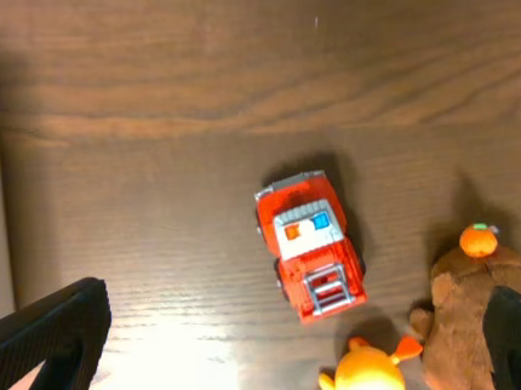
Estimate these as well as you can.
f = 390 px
Q1. If the brown plush toy were moved halfway toward the red toy truck, would it then be left of the red toy truck in the camera's view?
A1. no

Q2. If the arm must stay on the far side of the red toy truck from the brown plush toy, which side of the red toy truck should it be on, right or left?
A2. left

Q3. If a gradient fades the image to black at its top edge, which of the yellow duck or the red toy truck would be dimmed more?
A3. the red toy truck

Q4. If this photo were cut into a left photo and a right photo, which one, left or right, would the yellow duck mostly be missing from?
A4. left

Q5. If the yellow duck is the target, which direction of camera turn would worsen the aim, left or right?
A5. left

